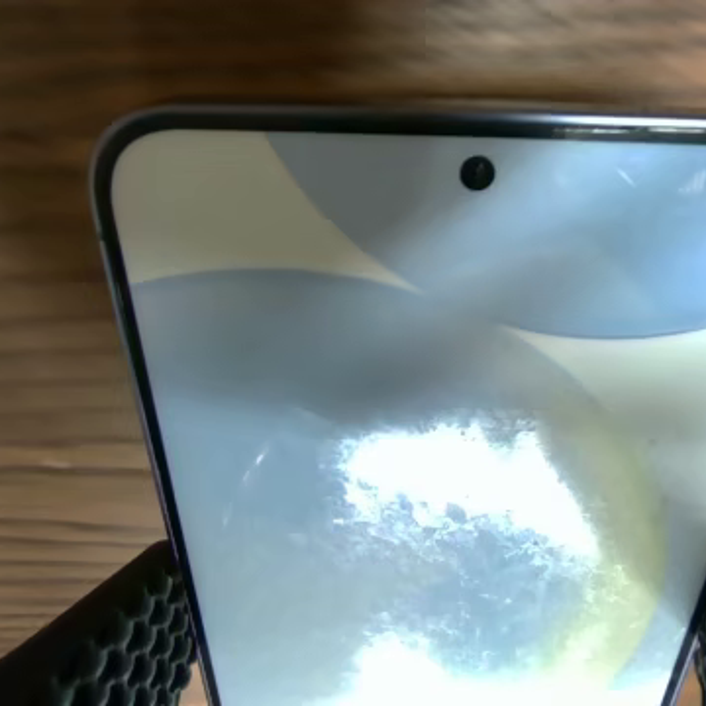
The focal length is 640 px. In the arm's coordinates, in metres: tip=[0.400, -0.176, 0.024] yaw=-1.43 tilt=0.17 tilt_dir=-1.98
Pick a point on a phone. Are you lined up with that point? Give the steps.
Phone: pixel (465, 395)
Going straight down, the gripper lands at: (421, 579)
Offset right in the image ~ 0.004 m
Offset up in the image ~ 0.038 m
Image right, in the arm's axes = (cos(yaw), sin(yaw)) = (cos(-1.43), sin(-1.43)) = (0.140, -0.990)
Image up, in the arm's axes = (-sin(yaw), cos(yaw)) = (0.990, 0.140)
Move = offset right * image right + offset up * image up = 0.004 * (0.140, -0.990) + 0.038 * (0.990, 0.140) = (0.038, 0.001) m
Goal = tip + move = (0.400, -0.176) + (0.038, 0.001) = (0.438, -0.175) m
Distance to move = sqrt(0.038**2 + 0.001**2) = 0.038 m
Lined up (within 0.02 m)? 0.038 >= 0.02, so no
